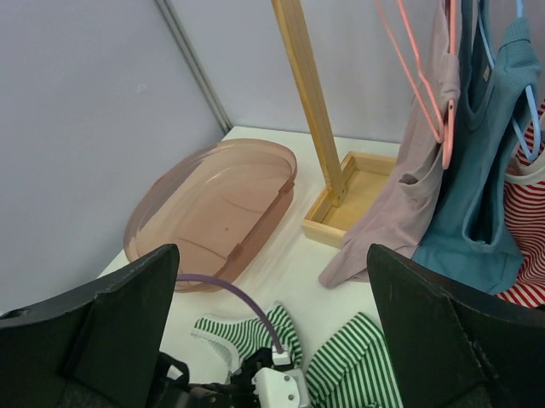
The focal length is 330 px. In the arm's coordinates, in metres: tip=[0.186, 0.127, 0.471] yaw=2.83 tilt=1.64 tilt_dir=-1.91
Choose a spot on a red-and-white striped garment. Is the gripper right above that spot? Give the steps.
Red-and-white striped garment: at (524, 199)
Where the gripper would land: below the image
Error right in the image ≈ 0.206 m
Error up in the image ≈ 0.148 m
Image right, in the arm's axes = (cos(yaw), sin(yaw)) = (cos(2.83), sin(2.83)) = (-0.952, 0.307)
Image up, in the arm's axes = (-sin(yaw), cos(yaw)) = (-0.307, -0.952)
Move = error right × image right + error up × image up = 0.206 × (-0.952, 0.307) + 0.148 × (-0.307, -0.952) = (-0.242, -0.078) m
Target = tip + move = (0.186, 0.127) + (-0.242, -0.078) = (-0.056, 0.049) m
Distance to move = √((-0.242)² + (-0.078)²) = 0.254 m
Lined up (within 0.02 m)? 0.254 ≥ 0.02, so no
